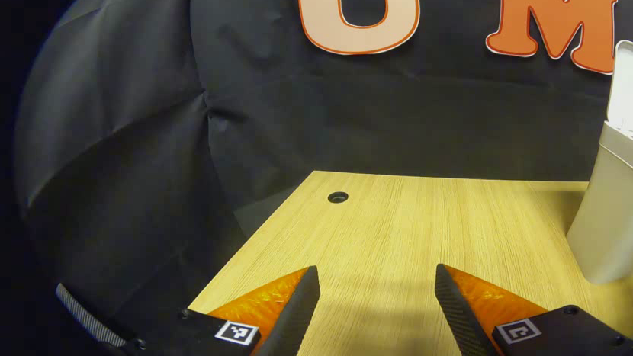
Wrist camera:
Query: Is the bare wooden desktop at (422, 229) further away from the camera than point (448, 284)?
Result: Yep
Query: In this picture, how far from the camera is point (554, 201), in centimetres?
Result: 34.4 centimetres
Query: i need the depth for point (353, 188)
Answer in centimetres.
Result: 54.4 centimetres
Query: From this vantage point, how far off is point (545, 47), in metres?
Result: 0.220 metres
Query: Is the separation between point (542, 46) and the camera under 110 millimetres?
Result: Nope
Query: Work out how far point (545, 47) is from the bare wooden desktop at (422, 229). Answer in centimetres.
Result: 45.6 centimetres
